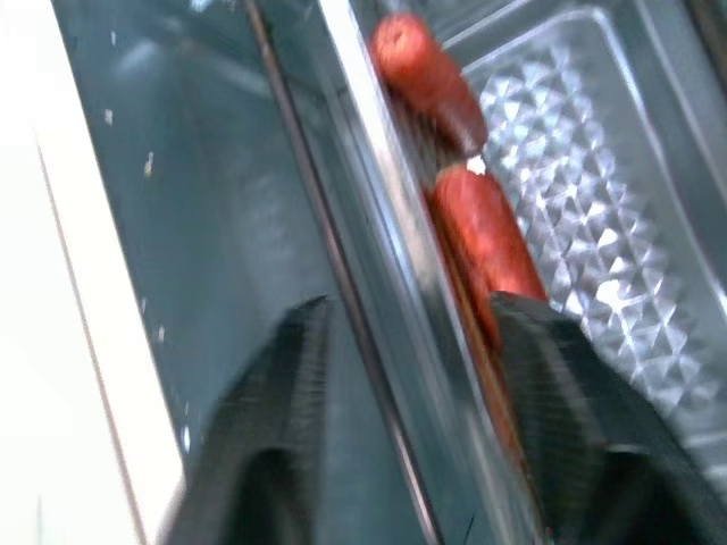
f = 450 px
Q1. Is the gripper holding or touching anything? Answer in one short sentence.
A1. The gripper's jaws are open with nothing held between them, though it's unclear whether the right jaw is touching the tray or a sausage-like piece.

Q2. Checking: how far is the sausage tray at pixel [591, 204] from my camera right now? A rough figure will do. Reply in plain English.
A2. The depth at the sausage tray at pixel [591, 204] is 0.29 m.

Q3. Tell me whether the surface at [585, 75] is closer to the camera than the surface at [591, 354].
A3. Nope.

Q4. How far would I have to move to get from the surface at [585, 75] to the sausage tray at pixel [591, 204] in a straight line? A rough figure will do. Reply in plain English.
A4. The distance of the surface at [585, 75] from the sausage tray at pixel [591, 204] is about 0.09 m.

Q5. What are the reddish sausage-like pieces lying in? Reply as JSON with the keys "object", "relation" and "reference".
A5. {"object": "reddish sausage-like pieces", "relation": "in", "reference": "metal tray with a textured bottom"}

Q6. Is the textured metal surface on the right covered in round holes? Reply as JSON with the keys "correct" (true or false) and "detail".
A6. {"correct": false, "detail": "The textured metal surface has a raised, faceted diamond-like pattern, not round holes."}

